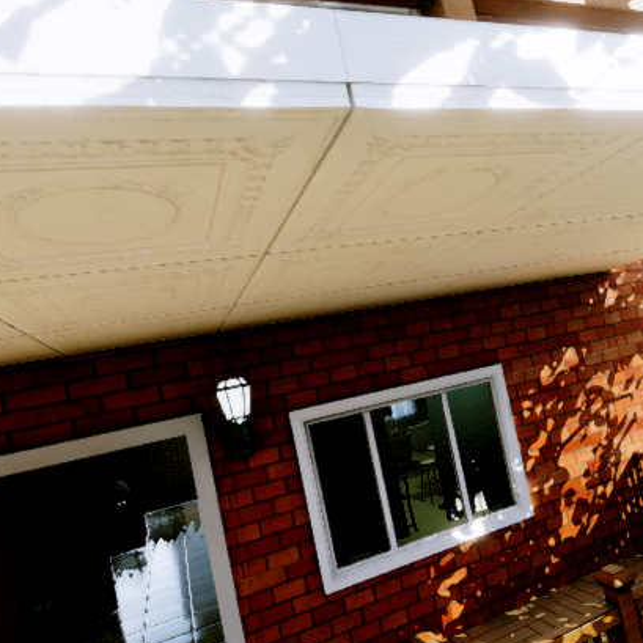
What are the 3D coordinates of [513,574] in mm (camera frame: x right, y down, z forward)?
(1696, 2233, 4174)

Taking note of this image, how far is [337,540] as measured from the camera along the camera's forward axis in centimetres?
396

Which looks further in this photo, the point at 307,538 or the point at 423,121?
the point at 307,538

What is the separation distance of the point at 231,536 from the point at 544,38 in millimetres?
3501

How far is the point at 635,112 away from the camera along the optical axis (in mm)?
1269

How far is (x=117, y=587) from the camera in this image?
7.29 meters

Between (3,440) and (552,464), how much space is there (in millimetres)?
4361

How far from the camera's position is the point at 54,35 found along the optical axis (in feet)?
2.88

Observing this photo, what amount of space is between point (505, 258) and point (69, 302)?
2393mm

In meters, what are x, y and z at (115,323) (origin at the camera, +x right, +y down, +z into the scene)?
(-1.06, 0.02, 2.74)

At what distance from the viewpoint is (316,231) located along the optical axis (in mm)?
1796

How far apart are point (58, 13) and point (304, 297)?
2.26 meters

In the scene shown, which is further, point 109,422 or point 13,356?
point 109,422

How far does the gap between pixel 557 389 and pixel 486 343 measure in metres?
0.89

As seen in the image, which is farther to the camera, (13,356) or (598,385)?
(598,385)

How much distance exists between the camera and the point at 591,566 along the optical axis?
174 inches

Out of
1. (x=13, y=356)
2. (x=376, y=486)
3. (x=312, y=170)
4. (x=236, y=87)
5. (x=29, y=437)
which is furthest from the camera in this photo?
(x=376, y=486)

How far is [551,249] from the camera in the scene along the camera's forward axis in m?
3.08

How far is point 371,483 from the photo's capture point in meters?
4.13

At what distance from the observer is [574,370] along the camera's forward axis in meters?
4.72

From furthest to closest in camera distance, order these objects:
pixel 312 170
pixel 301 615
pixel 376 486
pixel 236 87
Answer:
1. pixel 376 486
2. pixel 301 615
3. pixel 312 170
4. pixel 236 87

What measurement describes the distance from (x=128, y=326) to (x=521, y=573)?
3.81 m

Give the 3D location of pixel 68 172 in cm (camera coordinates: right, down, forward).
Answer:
(-50, -30, 108)
